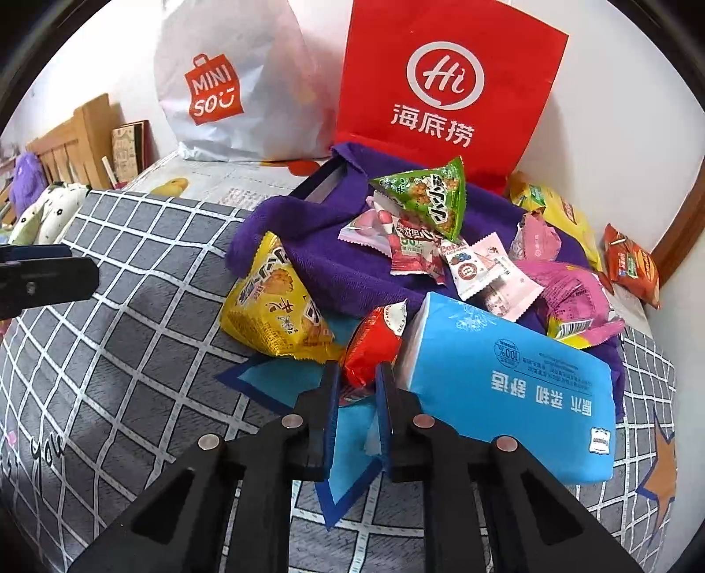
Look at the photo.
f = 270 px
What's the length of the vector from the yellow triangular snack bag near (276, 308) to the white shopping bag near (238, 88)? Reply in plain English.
Looks like 28 cm.

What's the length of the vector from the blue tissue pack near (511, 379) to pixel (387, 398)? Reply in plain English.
Looks like 7 cm.

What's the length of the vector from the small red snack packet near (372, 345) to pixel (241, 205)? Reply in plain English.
Looks like 21 cm.

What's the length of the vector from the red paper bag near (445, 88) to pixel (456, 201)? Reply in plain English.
Looks like 15 cm.

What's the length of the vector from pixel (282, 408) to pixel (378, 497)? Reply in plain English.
Looks like 8 cm.

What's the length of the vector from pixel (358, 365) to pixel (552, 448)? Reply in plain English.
Looks like 11 cm.

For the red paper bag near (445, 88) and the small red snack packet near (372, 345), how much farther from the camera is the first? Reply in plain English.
About 9 cm.

